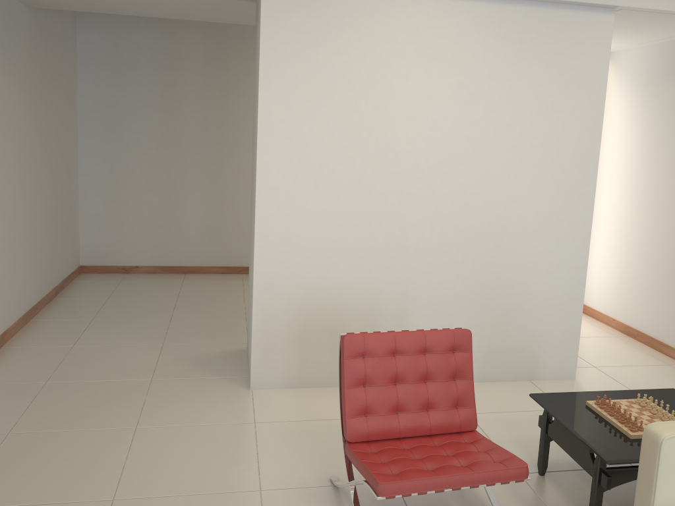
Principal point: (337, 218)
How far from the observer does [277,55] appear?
3772mm

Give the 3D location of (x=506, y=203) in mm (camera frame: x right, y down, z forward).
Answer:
(1218, -106, 4205)

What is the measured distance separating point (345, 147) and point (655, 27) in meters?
2.81

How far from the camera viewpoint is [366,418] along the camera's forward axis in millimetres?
2816

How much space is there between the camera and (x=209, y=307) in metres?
5.93

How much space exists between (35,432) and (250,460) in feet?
4.20

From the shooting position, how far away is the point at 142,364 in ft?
14.5

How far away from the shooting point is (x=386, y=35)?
3.88m

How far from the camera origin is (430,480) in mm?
2390

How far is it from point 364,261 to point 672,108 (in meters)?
3.23

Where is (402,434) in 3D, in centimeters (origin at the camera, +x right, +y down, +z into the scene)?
(31, 105, 283)

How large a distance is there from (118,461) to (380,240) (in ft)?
6.86

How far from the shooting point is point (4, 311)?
15.4ft

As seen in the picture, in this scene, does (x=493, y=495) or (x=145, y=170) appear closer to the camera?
(x=493, y=495)

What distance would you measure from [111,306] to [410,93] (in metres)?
3.74

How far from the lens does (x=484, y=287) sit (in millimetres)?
4267

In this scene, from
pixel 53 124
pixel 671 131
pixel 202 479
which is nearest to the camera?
pixel 202 479

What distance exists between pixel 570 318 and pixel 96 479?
11.1ft

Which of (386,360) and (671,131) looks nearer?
(386,360)

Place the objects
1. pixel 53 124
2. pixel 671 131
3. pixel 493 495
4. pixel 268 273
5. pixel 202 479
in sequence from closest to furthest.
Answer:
pixel 493 495 → pixel 202 479 → pixel 268 273 → pixel 671 131 → pixel 53 124

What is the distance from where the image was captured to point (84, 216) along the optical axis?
6973 millimetres

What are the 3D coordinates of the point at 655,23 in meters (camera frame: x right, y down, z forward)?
(2.47, -1.52, 4.54)

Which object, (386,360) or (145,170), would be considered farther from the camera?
(145,170)
